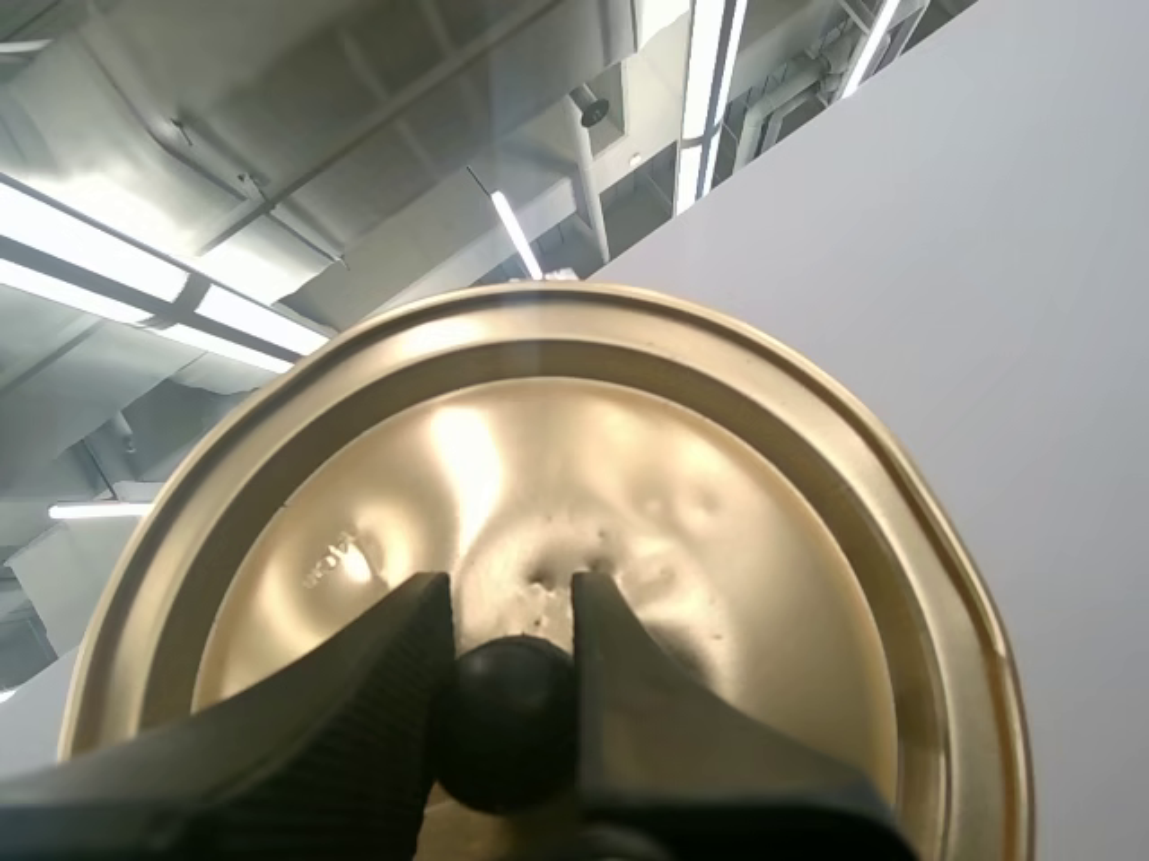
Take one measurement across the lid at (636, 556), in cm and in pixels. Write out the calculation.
Physical span ~ 15.2 cm
Opposite edges: (161, 499), (986, 598)
Apparent span = sqrt((986 - 161)**2 + (598 - 499)**2) = 831 px
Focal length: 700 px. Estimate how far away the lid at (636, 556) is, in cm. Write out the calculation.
Depth = focal length * physical span / apparent span = 700 * 15.2 / 831 = 12.8 cm
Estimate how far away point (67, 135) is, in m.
1.573
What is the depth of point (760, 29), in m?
2.612
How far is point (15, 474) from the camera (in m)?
2.308
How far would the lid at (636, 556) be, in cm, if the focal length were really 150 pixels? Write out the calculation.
Depth = focal length * physical span / apparent span = 150 * 15.2 / 831 = 2.7 cm
